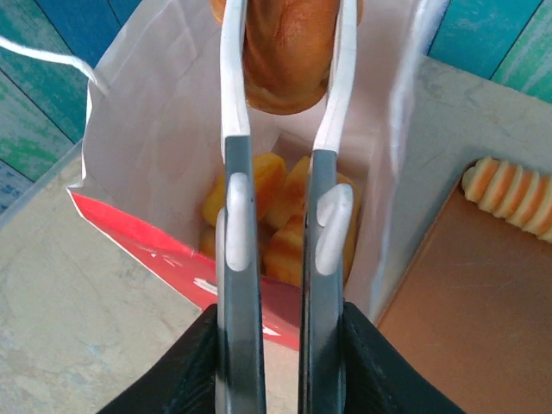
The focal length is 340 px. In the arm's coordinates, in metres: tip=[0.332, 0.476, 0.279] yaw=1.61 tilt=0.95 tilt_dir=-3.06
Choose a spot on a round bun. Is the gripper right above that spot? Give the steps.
Round bun: pixel (285, 87)
Going straight down, the gripper lands at: (281, 320)
Error right in the picture ≈ 0.003 m
Error up in the picture ≈ 0.077 m
Picture right, in the arm's axes = (cos(yaw), sin(yaw)) = (cos(1.61), sin(1.61)) = (-0.039, 0.999)
Picture up, in the arm's axes = (-sin(yaw), cos(yaw)) = (-0.999, -0.039)
Move = error right × picture right + error up × picture up = 0.003 × (-0.039, 0.999) + 0.077 × (-0.999, -0.039) = (-0.077, 0.000) m
Target = tip + move = (0.332, 0.476) + (-0.077, 0.000) = (0.255, 0.476) m
Length of the move = √((-0.077)² + 0.000²) = 0.077 m
Lined up (within 0.02 m)? 0.077 ≥ 0.02, so no
